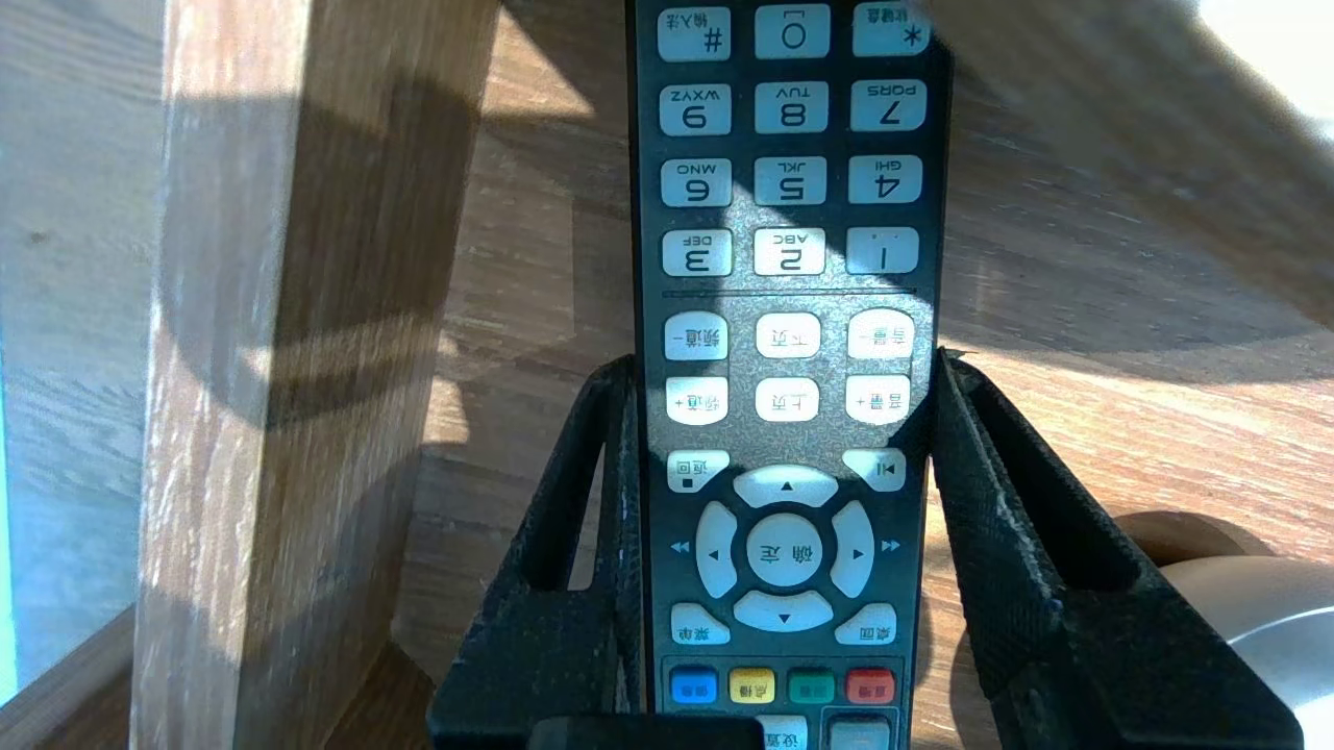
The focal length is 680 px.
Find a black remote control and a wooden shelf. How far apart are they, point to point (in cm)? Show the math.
Black remote control: at (791, 207), depth: about 10.1 cm
Wooden shelf: at (1095, 343), depth: about 13.5 cm
Offset across the image: about 7.0 cm
Depth offset = 13.5 - 10.1 = 3.4 cm
Straight-line distance = sqrt(offset across the image^2 + depth offset^2) = sqrt(7.0^2 + 3.4^2) = 7.8 cm
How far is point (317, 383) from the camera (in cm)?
8.5
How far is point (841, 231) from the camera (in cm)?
10.1
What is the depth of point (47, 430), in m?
0.62
